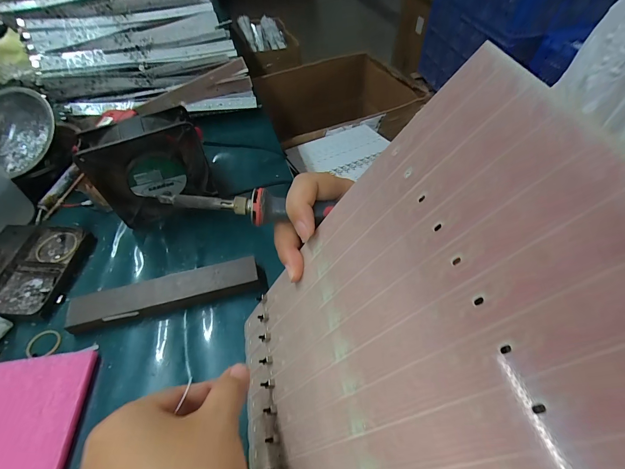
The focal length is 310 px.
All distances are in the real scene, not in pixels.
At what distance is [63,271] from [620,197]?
1.504 feet

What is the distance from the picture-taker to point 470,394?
0.348 feet

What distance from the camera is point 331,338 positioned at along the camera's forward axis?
0.575 ft

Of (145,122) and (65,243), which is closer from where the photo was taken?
(145,122)

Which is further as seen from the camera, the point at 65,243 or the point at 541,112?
the point at 65,243

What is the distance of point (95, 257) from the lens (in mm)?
376

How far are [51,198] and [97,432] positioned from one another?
340mm

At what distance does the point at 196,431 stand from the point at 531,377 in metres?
0.135

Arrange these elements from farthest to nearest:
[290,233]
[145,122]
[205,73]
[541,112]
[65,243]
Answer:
[205,73], [65,243], [145,122], [290,233], [541,112]

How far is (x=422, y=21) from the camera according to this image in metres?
1.997

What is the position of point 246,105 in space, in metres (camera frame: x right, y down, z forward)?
(-0.112, -0.221, 0.534)

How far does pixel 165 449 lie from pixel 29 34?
2.051 feet

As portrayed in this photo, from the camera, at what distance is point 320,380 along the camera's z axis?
177 millimetres

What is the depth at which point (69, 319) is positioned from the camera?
1.000 feet

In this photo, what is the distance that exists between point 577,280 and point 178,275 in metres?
0.326

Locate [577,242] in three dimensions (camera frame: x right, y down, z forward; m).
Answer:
(0.078, 0.002, 0.092)

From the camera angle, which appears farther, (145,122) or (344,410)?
(145,122)

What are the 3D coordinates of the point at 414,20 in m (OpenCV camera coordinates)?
(0.633, -1.330, 1.944)

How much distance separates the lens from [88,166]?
0.316 metres

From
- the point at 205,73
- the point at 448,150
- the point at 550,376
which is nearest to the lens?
the point at 550,376

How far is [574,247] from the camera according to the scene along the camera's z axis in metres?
0.092

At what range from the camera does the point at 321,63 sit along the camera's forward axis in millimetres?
1046

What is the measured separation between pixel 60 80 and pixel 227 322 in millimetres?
455
